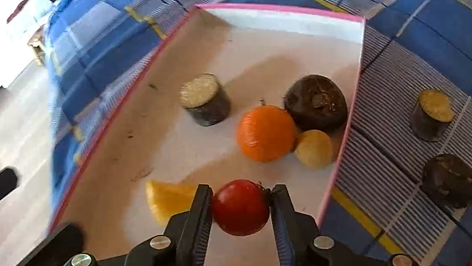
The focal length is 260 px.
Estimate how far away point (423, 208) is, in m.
0.14
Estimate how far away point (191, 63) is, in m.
0.27
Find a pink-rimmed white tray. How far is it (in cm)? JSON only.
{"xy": [346, 135], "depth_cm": 15.4}
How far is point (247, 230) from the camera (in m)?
0.11
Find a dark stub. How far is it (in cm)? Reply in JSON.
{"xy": [433, 114], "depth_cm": 15.3}
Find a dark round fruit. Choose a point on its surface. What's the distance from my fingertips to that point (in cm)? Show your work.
Where the fingertips would meet: pixel (243, 194), depth ~ 12.9 cm
Dark round fruit: pixel (316, 103), depth ~ 17.7 cm
Ahead = object depth - fingertip depth = 17.7 - 12.9 = 4.8 cm
Right of the fingertips ~ 5.0 cm
Down from the fingertips ~ -4.9 cm
Straight-line distance = sqrt(ahead**2 + right**2 + down**2) = sqrt(4.8**2 + 5.0**2 + (-4.9)**2) = 8.5 cm
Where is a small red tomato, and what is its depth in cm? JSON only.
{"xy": [241, 207], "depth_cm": 10.5}
